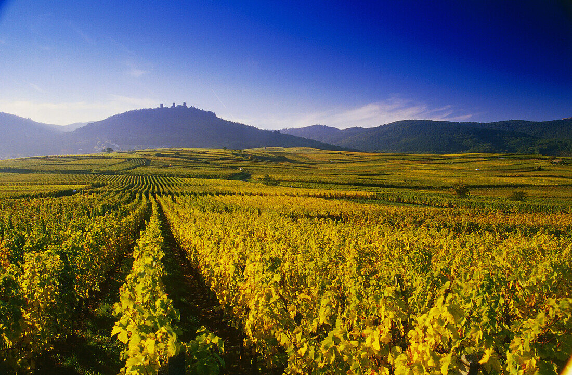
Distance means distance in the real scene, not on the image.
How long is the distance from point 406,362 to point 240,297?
419 centimetres

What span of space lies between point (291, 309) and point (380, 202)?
38.0 meters

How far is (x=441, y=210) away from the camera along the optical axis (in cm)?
2998

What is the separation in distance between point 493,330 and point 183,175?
82.7 meters

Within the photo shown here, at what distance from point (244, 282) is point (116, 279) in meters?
7.94

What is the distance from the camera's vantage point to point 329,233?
47.4ft

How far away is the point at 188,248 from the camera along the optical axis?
43.3 feet

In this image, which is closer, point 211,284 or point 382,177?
point 211,284

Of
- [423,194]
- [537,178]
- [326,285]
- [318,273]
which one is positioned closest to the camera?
[326,285]

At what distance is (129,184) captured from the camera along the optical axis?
56938mm

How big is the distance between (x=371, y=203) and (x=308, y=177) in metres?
32.2

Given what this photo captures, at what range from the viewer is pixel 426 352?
3.19 metres

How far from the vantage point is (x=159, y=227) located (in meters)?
16.1

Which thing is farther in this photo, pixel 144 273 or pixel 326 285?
pixel 326 285

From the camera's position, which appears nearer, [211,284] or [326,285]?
[326,285]

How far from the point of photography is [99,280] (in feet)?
30.8

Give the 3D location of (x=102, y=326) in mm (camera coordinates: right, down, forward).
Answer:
(-5618, 4256, 7582)

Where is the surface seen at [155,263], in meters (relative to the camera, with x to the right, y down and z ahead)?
(-3.05, 1.77, 5.76)

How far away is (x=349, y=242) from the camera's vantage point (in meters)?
11.3

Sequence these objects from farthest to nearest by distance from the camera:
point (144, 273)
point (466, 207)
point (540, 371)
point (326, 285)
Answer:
point (466, 207) → point (326, 285) → point (144, 273) → point (540, 371)

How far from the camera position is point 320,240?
11891 mm

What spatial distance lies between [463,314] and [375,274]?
444cm

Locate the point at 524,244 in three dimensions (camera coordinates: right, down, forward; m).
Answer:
(10.71, 2.57, 11.11)
